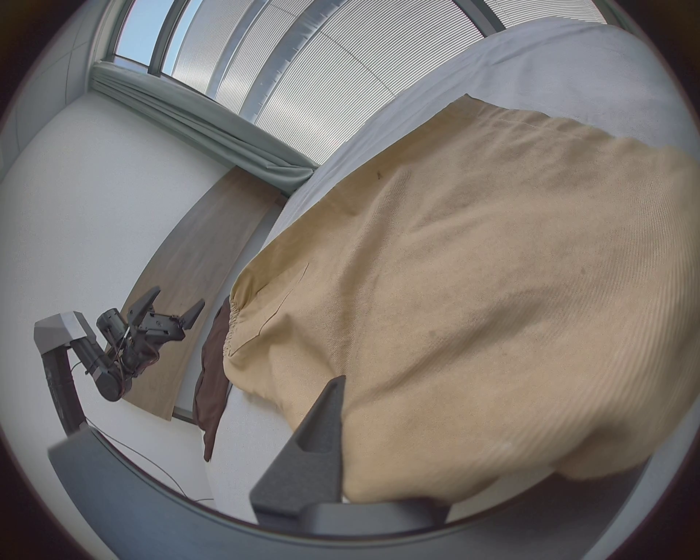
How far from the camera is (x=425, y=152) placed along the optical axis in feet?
0.628

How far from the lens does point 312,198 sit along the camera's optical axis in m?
0.525

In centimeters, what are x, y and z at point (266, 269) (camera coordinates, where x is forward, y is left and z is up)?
(33.4, 15.3, 2.1)

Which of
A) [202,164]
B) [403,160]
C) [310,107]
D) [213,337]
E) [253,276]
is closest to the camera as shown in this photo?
[403,160]

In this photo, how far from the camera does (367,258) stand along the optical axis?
0.170 metres

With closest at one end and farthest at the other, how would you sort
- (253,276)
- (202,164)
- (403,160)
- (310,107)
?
(403,160), (253,276), (310,107), (202,164)

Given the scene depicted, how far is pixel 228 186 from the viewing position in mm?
1012

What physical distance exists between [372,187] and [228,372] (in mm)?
361

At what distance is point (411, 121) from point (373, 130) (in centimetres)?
27.2

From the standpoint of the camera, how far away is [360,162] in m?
0.358

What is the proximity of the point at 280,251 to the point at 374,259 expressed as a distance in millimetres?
203

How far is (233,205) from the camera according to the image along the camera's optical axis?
100.8 centimetres

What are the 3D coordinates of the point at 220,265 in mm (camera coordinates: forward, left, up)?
(874, 671, 83)

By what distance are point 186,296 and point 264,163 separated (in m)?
0.893

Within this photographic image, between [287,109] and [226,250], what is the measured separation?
883mm

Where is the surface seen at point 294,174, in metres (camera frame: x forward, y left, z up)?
(1.083, 0.347, 0.678)

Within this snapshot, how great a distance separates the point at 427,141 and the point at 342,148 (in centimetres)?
75.8

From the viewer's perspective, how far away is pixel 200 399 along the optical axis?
341 millimetres

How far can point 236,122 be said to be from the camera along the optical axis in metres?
0.813

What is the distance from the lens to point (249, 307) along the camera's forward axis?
33.8 centimetres

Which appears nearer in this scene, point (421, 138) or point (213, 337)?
point (421, 138)

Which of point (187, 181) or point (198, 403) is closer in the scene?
point (198, 403)

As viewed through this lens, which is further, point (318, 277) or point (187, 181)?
point (187, 181)
